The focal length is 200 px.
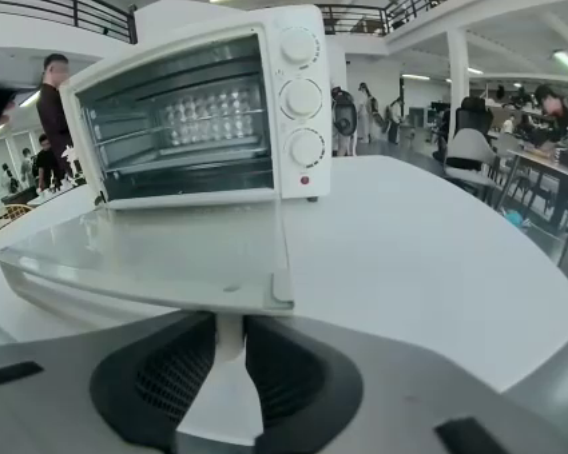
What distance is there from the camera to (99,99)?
8.78 inches

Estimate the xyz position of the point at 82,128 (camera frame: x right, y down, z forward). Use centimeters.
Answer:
(-33.4, -16.6, 20.4)

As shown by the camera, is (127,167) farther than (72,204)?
No

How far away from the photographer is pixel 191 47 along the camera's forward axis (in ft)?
0.595

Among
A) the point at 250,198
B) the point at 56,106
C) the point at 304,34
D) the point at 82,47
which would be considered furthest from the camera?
the point at 82,47

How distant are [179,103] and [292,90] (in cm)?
35.8

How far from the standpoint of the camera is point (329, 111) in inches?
9.32

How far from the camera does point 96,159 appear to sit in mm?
248

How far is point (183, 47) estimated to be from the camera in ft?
0.581

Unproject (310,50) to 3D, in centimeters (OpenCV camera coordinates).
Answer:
(4.4, -20.3, 19.0)

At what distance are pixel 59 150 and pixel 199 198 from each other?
1.873 m

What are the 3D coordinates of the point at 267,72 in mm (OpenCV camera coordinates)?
(-10, -189, 209)

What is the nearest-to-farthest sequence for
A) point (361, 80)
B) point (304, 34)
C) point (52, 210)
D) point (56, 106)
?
point (304, 34), point (52, 210), point (56, 106), point (361, 80)

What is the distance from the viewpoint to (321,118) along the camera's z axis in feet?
0.781

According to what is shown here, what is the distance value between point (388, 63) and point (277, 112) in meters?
7.382

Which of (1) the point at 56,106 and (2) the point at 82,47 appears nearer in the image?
(1) the point at 56,106

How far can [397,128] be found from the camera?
19.146 ft

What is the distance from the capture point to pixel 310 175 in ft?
0.913

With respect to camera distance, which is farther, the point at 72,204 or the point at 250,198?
the point at 72,204

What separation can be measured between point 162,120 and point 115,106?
0.154 m

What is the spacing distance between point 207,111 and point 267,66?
29.2 cm

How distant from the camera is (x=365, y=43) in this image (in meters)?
3.997

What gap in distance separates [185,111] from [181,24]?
4.319 m
